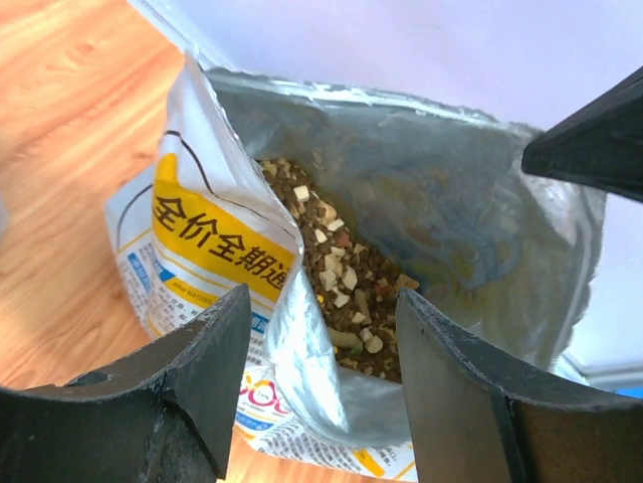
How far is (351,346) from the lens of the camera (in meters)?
0.33

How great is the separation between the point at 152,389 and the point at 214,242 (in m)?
0.14

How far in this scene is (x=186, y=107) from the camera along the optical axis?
0.581ft

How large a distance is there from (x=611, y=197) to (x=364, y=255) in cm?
34.5

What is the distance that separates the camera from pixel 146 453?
0.06m

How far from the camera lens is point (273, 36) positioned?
1.774 ft

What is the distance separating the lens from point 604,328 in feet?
2.13

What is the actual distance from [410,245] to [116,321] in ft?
0.81

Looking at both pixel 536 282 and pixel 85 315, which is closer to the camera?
pixel 536 282

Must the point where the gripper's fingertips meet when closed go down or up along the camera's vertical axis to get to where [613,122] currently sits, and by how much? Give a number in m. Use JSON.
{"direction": "up", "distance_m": 0.063}

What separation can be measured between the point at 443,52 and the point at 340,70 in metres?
0.13

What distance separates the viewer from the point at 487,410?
67mm

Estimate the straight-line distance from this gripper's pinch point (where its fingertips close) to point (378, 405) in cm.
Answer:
11.5

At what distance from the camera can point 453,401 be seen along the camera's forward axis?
0.08 meters

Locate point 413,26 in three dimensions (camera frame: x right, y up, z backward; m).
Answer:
(0.098, 0.227, -0.459)

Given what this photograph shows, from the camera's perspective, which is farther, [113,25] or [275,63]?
[275,63]

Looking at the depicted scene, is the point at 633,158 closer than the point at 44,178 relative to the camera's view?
Yes

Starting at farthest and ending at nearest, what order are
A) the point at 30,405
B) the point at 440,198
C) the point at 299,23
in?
the point at 299,23, the point at 440,198, the point at 30,405

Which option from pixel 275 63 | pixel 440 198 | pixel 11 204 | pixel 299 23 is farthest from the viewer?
pixel 275 63

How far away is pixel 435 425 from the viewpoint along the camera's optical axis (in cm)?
9.6

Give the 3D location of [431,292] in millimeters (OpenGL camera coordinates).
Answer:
(85, -39, -335)

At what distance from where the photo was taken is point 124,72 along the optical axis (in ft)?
1.47

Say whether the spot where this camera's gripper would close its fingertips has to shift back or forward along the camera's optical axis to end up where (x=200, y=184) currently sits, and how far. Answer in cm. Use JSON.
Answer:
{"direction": "forward", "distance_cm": 4.0}

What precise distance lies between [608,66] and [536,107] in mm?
73

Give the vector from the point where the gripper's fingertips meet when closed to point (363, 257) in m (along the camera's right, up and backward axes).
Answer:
(0.033, 0.006, -0.203)

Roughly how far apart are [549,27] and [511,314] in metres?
0.32

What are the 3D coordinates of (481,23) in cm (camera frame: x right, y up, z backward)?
(16.0, 21.7, -42.9)
